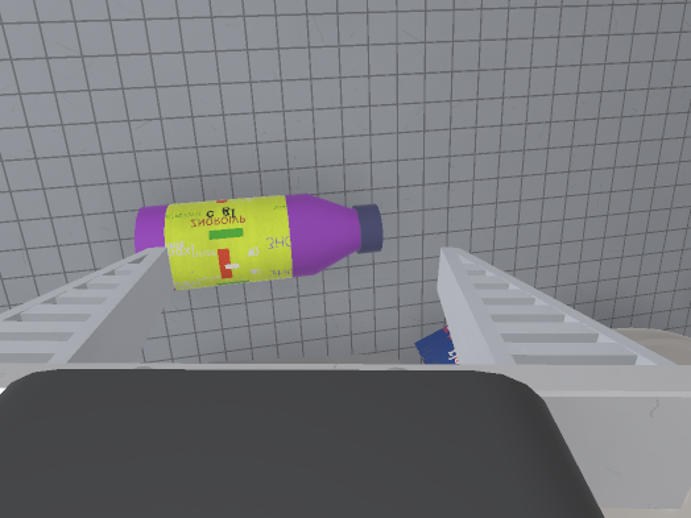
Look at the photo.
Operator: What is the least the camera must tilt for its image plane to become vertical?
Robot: 65°
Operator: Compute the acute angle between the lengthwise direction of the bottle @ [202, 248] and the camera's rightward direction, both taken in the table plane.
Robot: 2°
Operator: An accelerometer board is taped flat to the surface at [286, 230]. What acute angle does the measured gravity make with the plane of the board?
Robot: 62°
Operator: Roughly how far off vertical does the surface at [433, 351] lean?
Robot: 0°
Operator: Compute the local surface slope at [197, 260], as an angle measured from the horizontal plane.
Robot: 0°
